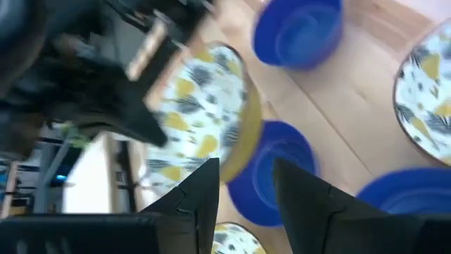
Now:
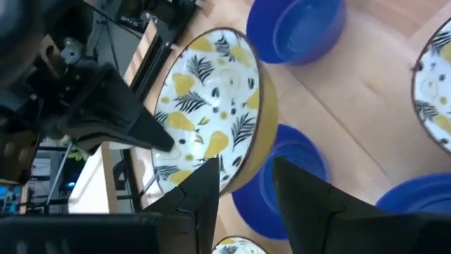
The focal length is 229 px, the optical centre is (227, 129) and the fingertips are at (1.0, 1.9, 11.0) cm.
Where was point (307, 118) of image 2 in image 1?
[301, 117]
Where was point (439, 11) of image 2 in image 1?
[422, 30]
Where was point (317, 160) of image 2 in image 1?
[308, 156]
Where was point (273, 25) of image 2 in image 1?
[277, 31]
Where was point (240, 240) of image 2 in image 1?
[231, 227]
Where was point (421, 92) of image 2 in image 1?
[401, 95]
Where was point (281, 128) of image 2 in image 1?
[278, 123]
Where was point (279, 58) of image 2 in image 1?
[280, 62]
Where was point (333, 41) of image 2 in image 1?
[330, 50]
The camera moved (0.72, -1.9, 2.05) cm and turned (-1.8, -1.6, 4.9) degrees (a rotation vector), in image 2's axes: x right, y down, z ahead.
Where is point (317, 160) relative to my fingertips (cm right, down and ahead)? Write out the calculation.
In image 1: (308, 156)
Lens distortion: small
Without the rotation = (308, 156) rotated by (1.8, 1.6, -4.9) degrees = (317, 142)
Disparity in y = 142 - 160 = -18 px
Pixels from centre = 142 - 129 = 13 px
Depth = (focal length * move down - pixels from centre * move ahead) / disparity = (229 * (-1.9) - 13 * 2.05) / (-18) = (-435.1 - 26.65) / (-18) = -461.75 / (-18) = 25.7 cm
Right of the camera = (x - centre x) * depth / focal length = (317 - 227) * 25.7 / 229 = 10.1 cm
Down from the camera = (y - centre y) * depth / focal length = (160 - 129) * 25.7 / 229 = 3.5 cm
Offset = (right, down, depth) - fingertips = (10.1, 3.5, 25.7) - (1.0, 1.9, 11.0) = (9.1, 1.6, 14.7) cm
Would closing now pinch that exact spot? no
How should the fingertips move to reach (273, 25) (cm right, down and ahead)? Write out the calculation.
In image 1: (277, 31)
Lens distortion: small
Without the rotation = (277, 31) rotated by (1.8, 1.6, -4.9) degrees = (275, 17)
Disparity in y = 17 - 25 = -8 px, too small to triangulate
Depth by eye: about 31.0 cm
Right of the camera: about 6.4 cm
Down from the camera: about -14.2 cm
Offset = (right, down, depth) - fingertips = (6.4, -14.2, 31.0) - (1.0, 1.9, 11.0) = (5.4, -16.1, 20.0) cm
Would closing now pinch that exact spot? no
